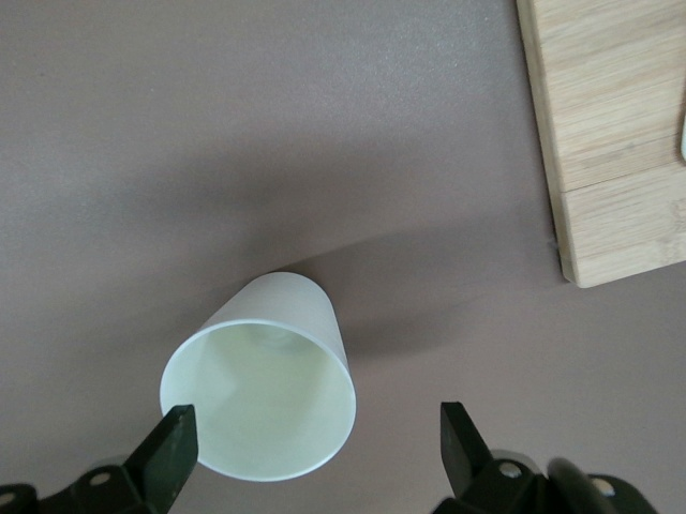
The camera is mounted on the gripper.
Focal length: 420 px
The distance between the lens and the cup located at (262, 391) is 8 inches.
Between point (558, 139) and point (601, 391), the nearer to the camera turns out to be point (558, 139).
Measured point to point, the cup located at (262, 391) and point (189, 206) are 4 inches apart.
Relative to the camera, point (157, 240) sits at a depth of 9 inches.
The distance from the camera to point (189, 206) is 9 inches.
Point (643, 393) and point (157, 240) are 12 inches apart.
Point (169, 277) sits 9 inches from the camera.
